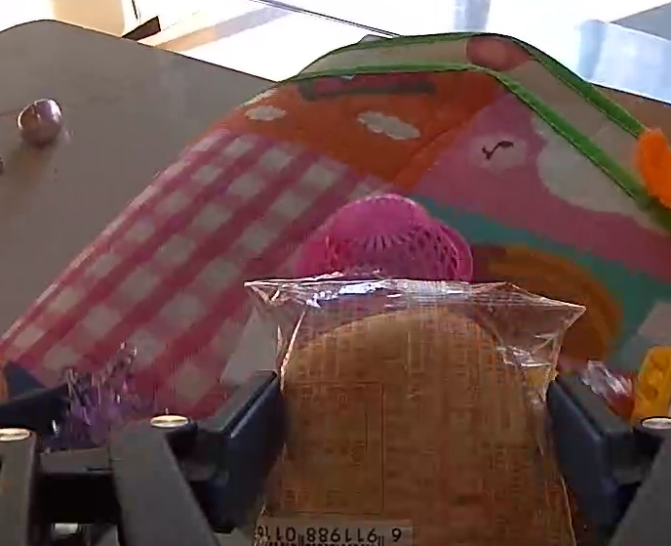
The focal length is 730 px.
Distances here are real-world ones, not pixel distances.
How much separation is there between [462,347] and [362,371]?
0.018 m

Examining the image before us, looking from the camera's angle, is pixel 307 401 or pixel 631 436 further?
pixel 307 401

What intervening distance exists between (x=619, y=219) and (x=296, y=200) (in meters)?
0.174

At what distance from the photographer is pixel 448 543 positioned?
0.369 ft

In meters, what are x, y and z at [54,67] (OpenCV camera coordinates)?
(-0.353, -0.245, 0.829)

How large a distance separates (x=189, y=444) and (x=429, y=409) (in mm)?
42

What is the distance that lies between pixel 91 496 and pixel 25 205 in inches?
24.04

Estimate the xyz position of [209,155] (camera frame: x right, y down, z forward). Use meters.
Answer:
(-0.079, -0.071, 0.442)

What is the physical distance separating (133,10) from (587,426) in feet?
5.674

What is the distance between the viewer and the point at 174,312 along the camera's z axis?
34.9cm

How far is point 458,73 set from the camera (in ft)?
1.542

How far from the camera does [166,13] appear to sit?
1.723m

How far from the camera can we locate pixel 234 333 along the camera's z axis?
337 millimetres

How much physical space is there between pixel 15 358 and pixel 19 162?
16.22 inches

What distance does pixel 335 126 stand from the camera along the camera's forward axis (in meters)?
0.441

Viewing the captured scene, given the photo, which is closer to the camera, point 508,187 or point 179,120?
point 508,187

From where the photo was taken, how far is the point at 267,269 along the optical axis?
0.365 m

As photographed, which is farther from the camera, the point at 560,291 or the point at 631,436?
the point at 560,291

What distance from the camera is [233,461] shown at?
10.3 centimetres

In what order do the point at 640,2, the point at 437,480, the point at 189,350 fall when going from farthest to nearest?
1. the point at 640,2
2. the point at 189,350
3. the point at 437,480

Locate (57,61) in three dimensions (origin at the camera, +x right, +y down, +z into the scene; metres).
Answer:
(-0.354, -0.257, 0.840)

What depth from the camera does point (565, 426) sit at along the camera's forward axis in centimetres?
11.2

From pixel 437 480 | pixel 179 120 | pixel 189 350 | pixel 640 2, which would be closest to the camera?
pixel 437 480
